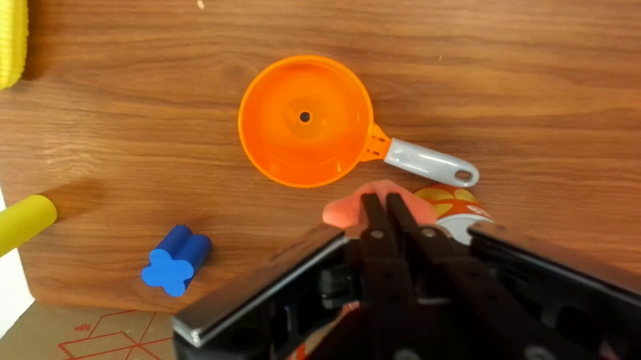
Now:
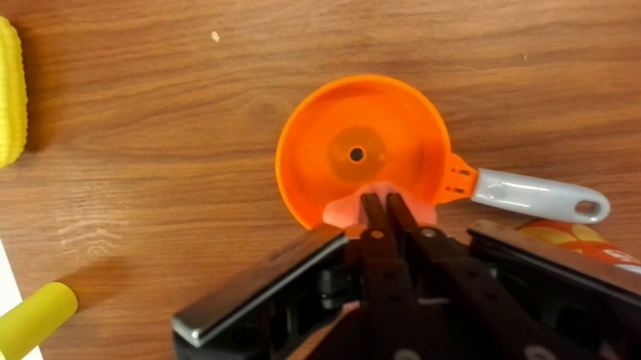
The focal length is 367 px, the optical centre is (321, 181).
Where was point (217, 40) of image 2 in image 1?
[202, 7]
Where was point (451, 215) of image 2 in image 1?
[372, 173]
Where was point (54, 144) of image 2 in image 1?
[48, 76]
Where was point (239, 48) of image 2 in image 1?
[219, 16]
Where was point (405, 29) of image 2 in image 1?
[353, 22]
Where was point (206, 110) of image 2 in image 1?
[186, 64]
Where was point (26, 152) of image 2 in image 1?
[22, 79]
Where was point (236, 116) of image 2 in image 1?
[211, 72]
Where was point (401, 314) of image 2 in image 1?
on the gripper
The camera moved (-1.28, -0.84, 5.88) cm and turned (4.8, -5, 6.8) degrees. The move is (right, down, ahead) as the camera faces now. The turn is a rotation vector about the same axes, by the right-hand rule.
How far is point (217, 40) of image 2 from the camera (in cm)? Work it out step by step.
Same point in image 1: (202, 7)
Lens distortion: small
Corrected for the turn = (202, 7) rotated by (-4.8, 5, -6.8) degrees = (223, 59)
Disparity in y = 59 - 40 = 19 px
Pixels from centre = 59 - 181 = -122 px
Depth = (focal length * move down - pixels from centre * move ahead) / disparity = (367 * (-0.84) - (-122) * 5.88) / 19 = (-308.28 - (-717.36)) / 19 = 409.08 / 19 = 21.5 cm
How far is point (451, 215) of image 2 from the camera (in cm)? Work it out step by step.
Same point in image 1: (372, 173)
Lens distortion: small
Corrected for the turn = (372, 173) rotated by (-4.8, 5, -6.8) degrees = (406, 196)
Disparity in x = 406 - 451 = -45 px
Pixels from centre = 406 - 321 = 85 px
Depth = (focal length * move right - pixels from centre * move ahead) / disparity = (367 * (-1.28) - 85 * 5.88) / (-45) = (-469.76 - 499.8) / (-45) = -969.56 / (-45) = 21.5 cm
